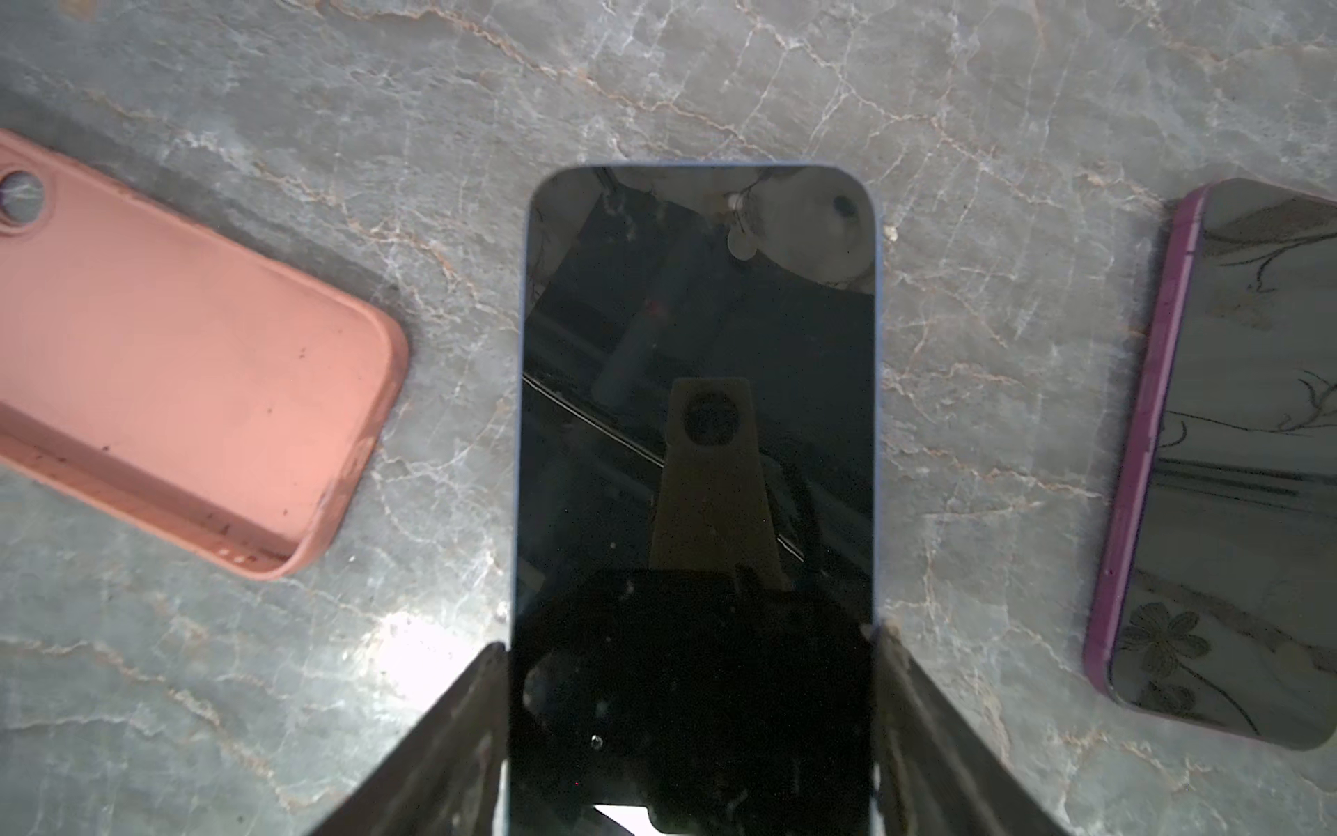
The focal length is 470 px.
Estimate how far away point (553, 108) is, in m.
0.14
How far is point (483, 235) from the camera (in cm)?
13.7
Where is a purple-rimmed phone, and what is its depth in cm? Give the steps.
Location: (1244, 465)
Opposite edges: (1209, 184), (1209, 727)
Span in the image = 727 - 184 = 543 px
Real span ~ 14.5 cm
Depth = focal length * real span / span in the image = 470 * 14.5 / 543 = 12.6 cm
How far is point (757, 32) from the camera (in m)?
0.14
